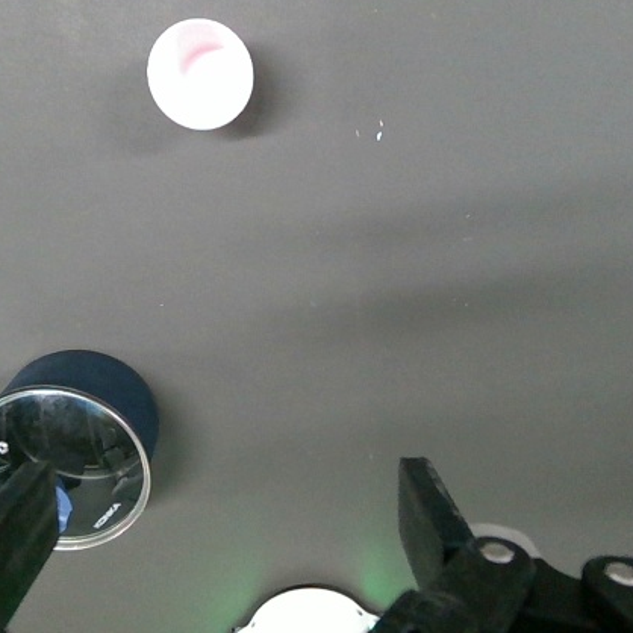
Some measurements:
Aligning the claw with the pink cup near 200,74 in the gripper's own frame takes 2 inches left and 8 inches up.
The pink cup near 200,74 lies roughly 15 inches from the fingertips.
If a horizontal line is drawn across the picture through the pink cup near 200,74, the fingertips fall below it.
